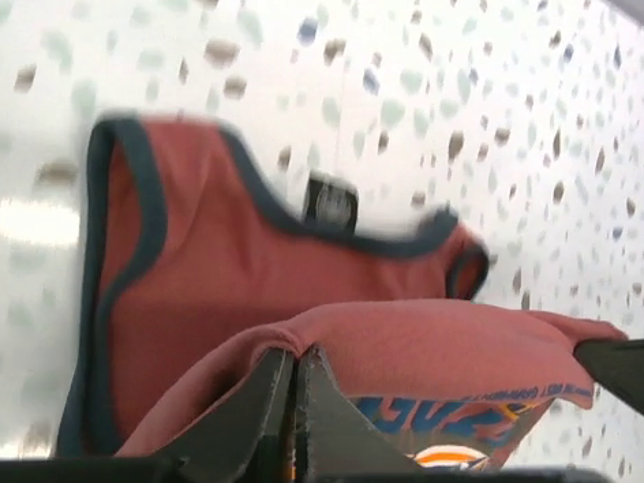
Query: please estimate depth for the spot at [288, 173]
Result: The image puts the spot at [288, 173] at a depth of 0.339 m.
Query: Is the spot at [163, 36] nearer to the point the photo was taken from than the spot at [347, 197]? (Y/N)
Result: Y
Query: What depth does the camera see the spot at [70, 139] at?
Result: The spot at [70, 139] lies at roughly 0.271 m from the camera.
